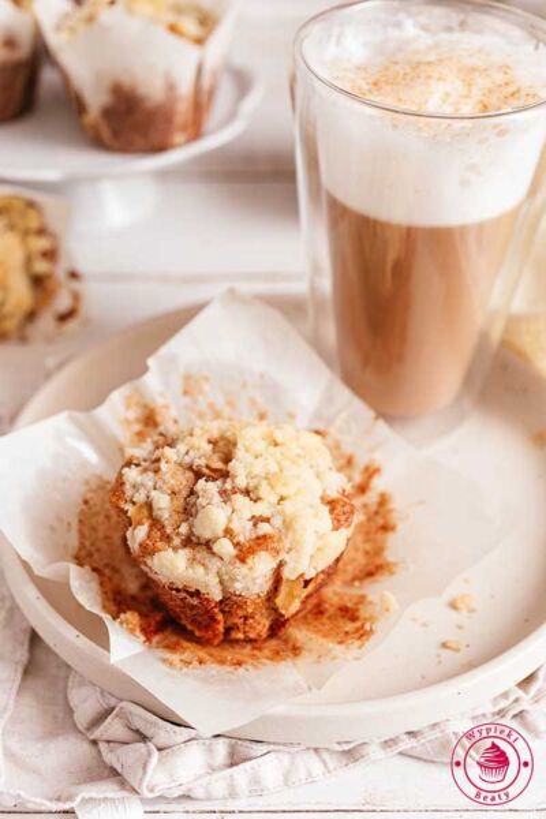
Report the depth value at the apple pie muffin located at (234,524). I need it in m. 0.502 meters
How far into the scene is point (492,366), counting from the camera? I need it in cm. 64.6 centimeters
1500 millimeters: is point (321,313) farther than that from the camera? No
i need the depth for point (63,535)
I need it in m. 0.543 meters
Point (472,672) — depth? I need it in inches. 19.8 inches
